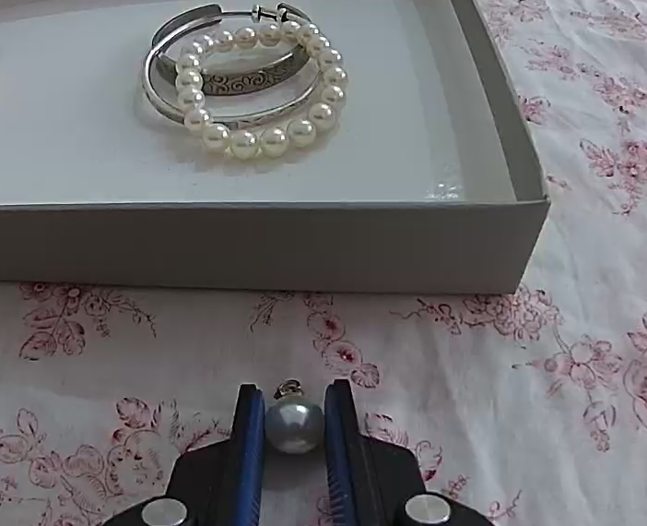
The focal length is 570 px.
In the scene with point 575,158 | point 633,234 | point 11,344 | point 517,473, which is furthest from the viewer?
point 575,158

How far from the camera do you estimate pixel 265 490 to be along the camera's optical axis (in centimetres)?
11.7

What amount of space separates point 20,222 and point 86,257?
0.020m

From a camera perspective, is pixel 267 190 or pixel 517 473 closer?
pixel 517 473

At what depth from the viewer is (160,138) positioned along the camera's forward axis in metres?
0.190

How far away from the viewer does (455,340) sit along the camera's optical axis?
141 millimetres

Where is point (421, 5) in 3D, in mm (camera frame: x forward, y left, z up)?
(251, -48, 123)

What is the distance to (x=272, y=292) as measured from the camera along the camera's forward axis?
14.9cm

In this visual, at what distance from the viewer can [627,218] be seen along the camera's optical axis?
0.168 metres

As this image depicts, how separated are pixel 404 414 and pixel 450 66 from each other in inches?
5.60

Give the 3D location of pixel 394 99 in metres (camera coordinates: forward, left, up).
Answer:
(0.203, -0.027, 0.060)

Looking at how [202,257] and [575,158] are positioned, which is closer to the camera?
[202,257]

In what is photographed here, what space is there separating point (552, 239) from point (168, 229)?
111 millimetres

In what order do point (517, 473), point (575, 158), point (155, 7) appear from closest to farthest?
1. point (517, 473)
2. point (575, 158)
3. point (155, 7)

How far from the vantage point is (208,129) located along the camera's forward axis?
0.584 feet

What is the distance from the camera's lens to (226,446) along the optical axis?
9.5 centimetres

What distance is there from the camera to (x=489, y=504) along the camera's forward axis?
11.4 centimetres

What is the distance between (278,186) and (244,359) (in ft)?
0.197

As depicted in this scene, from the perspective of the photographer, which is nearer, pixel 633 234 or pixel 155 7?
pixel 633 234

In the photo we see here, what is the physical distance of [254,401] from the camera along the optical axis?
0.370ft

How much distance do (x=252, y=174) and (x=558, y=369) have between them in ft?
0.354

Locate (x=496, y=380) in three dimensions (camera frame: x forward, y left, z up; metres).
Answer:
(0.134, -0.043, -0.029)

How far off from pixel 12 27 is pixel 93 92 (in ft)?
0.350
